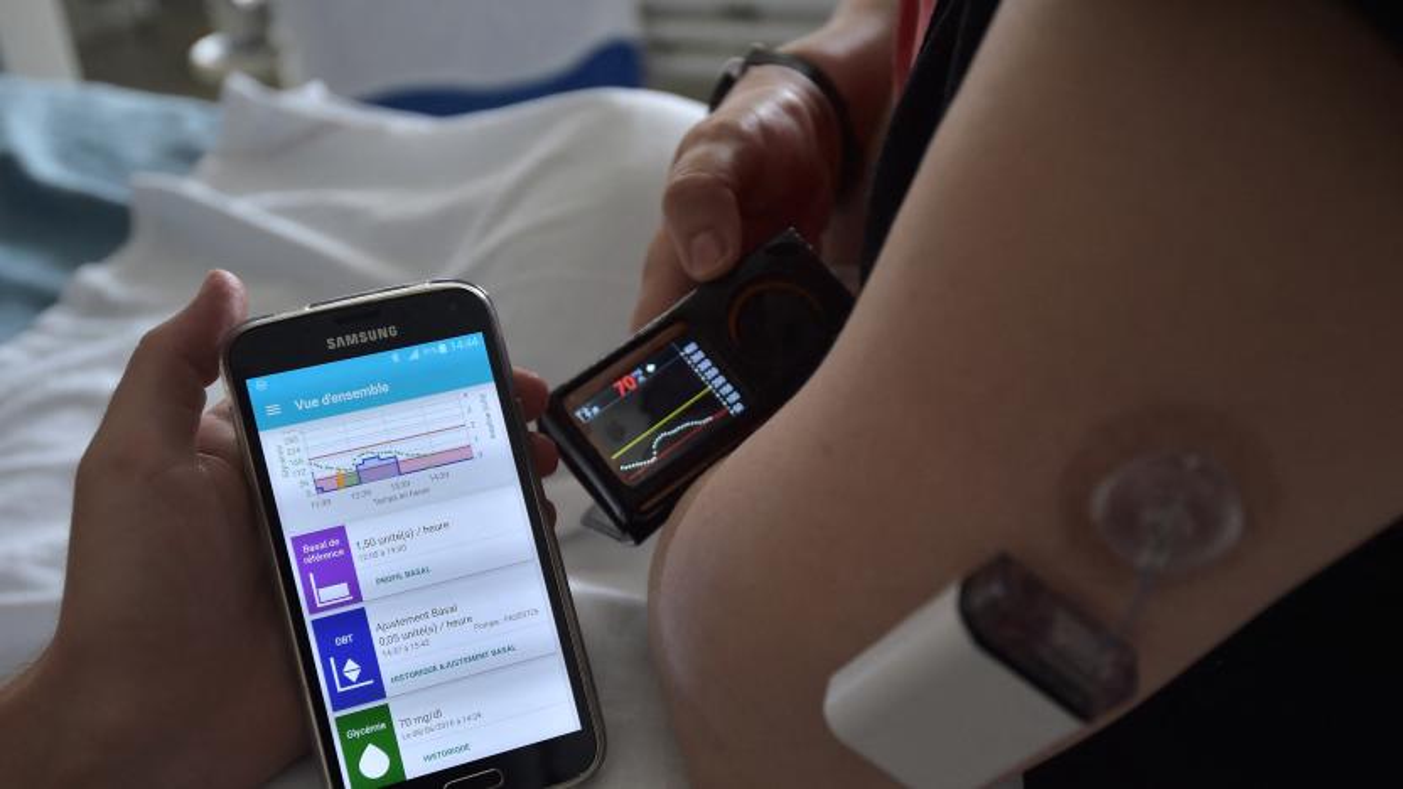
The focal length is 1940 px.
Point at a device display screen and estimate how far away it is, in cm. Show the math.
Pixel: (655, 405)
Opposite edges: (591, 440), (719, 370)
Size in pixels = √((719 − 591)² + (440 − 370)²) = 146 px
Physical size ≈ 4.1 cm
Distance = focal length × physical size ÷ size in pixels = 1940 × 4.1 ÷ 146 = 54.5 cm
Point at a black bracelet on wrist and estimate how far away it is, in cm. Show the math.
Pixel: (811, 76)
Opposite edges: (732, 58), (860, 149)
Size in pixels = √((860 − 732)² + (149 − 58)²) = 157 px
Physical size ≈ 5.6 cm
Distance = focal length × physical size ÷ size in pixels = 1940 × 5.6 ÷ 157 = 69.2 cm
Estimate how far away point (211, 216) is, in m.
0.73
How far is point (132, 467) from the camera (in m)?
0.51
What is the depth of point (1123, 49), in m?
0.40
